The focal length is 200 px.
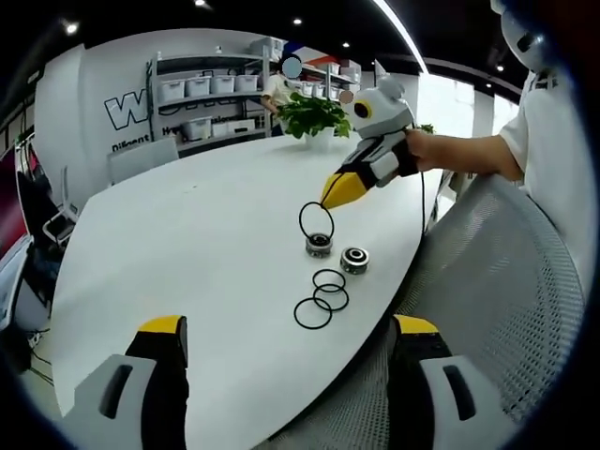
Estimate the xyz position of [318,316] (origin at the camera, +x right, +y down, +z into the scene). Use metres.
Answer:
(0.025, 0.101, 0.211)

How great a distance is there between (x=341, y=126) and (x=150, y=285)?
909 mm

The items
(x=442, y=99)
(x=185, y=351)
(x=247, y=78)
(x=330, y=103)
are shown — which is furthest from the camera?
(x=442, y=99)

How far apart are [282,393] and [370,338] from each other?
11.6 centimetres

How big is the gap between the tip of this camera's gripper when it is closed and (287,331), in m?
0.097

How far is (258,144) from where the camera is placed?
1.111 m

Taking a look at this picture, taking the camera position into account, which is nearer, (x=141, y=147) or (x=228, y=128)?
(x=141, y=147)

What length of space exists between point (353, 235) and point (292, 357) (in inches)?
9.13

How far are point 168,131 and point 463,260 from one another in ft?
9.491

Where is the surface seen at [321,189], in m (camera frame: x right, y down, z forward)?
(0.064, -0.100, 0.511)

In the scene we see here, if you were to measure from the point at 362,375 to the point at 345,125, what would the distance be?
0.922 meters

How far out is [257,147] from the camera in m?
1.031

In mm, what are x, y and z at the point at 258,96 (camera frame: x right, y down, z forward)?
(-528, -1833, 2286)

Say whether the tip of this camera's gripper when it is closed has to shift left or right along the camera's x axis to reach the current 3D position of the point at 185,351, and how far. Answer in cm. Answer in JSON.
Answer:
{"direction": "left", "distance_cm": 6.5}

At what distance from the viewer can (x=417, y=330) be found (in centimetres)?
8.2

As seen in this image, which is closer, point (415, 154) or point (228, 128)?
point (415, 154)

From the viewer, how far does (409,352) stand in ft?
0.213

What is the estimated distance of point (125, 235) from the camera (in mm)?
338

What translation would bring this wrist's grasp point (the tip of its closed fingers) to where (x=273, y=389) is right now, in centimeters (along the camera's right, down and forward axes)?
(-2.5, 9.2, 2.4)

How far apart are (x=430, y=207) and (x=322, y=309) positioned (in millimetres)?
422

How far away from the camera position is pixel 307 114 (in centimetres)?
81.8

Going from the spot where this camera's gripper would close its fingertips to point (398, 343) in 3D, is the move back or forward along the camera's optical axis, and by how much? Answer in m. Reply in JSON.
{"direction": "back", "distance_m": 0.040}

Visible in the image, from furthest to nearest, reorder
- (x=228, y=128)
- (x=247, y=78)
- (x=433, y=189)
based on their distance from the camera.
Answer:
(x=228, y=128) > (x=247, y=78) > (x=433, y=189)

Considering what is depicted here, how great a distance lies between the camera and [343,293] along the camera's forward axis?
0.238 m

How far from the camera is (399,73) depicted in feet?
12.195

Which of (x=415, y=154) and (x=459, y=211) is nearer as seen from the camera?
(x=415, y=154)

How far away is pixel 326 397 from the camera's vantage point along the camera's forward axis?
5.47 inches
